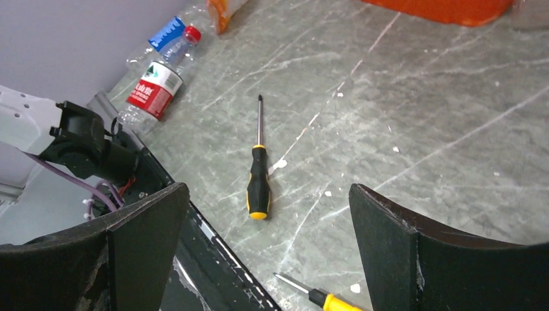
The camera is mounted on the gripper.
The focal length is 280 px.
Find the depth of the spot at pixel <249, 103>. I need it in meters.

Its depth is about 0.46 m.

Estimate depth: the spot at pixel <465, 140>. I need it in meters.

Roughly 0.30 m.

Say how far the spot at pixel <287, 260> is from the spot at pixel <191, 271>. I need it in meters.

About 0.14 m, straight-line.

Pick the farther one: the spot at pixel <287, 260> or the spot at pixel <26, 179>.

Farther: the spot at pixel <26, 179>

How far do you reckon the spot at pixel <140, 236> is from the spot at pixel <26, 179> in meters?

Somewhere around 0.77 m.

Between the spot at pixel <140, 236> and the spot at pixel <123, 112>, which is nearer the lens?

Closer: the spot at pixel <140, 236>

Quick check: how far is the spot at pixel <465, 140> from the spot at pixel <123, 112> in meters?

Approximately 0.52 m.

